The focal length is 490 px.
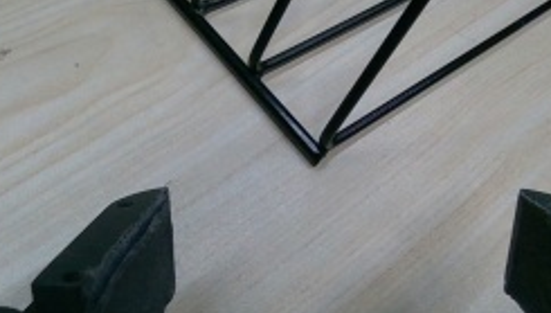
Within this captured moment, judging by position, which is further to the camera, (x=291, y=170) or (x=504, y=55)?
(x=504, y=55)

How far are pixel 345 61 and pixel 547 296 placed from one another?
10.1 centimetres

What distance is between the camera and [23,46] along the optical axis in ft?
0.503

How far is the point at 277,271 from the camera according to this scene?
0.124 metres

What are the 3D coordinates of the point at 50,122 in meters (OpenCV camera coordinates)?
(-0.063, -0.009, 0.141)

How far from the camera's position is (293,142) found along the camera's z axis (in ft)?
0.471

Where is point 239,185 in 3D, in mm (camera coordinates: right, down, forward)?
(-10, 8, 136)

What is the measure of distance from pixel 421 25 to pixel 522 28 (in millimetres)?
39

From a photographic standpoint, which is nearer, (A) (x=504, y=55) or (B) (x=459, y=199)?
(B) (x=459, y=199)

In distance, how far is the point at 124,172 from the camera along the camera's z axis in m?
0.135

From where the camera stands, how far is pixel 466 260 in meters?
0.130

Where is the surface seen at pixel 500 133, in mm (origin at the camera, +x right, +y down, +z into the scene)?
(72, -7, 153)

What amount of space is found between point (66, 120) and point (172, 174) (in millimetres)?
35

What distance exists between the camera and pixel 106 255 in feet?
0.228

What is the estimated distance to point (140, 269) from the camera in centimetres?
7.8

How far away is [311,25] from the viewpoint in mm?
169

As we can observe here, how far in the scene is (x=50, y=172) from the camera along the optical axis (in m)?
0.133

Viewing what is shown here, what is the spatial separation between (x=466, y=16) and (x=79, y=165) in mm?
141

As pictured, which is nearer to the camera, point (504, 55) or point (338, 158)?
point (338, 158)

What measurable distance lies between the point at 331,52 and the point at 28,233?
10.5cm

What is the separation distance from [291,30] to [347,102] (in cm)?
4.1
